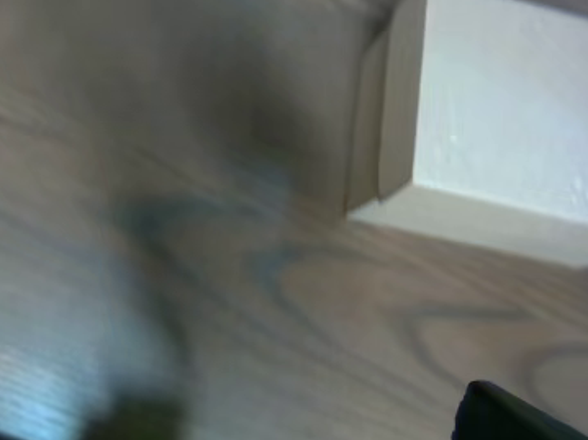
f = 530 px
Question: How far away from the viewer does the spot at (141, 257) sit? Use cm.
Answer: 34.7 centimeters.

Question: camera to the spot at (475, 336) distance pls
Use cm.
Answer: 40.9 centimeters.

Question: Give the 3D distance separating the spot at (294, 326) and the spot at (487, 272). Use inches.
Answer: 6.1 inches.

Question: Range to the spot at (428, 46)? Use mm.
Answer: 322 millimeters.

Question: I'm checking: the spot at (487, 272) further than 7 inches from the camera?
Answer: Yes.

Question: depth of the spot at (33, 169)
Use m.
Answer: 0.336 meters.

